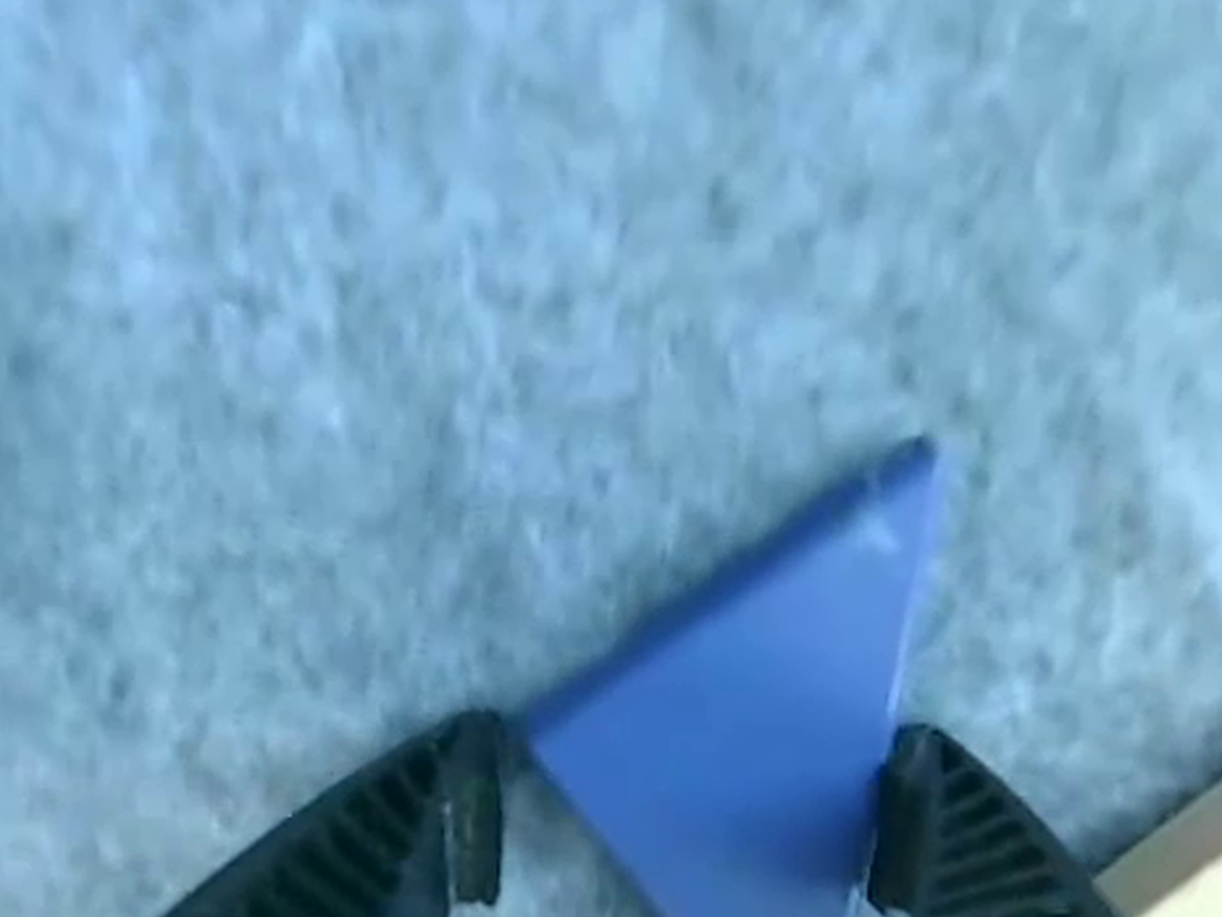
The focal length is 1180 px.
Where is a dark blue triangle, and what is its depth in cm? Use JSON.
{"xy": [755, 731], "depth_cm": 11.0}
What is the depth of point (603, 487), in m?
0.111
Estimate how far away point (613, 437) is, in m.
0.109
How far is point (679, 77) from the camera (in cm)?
10.2
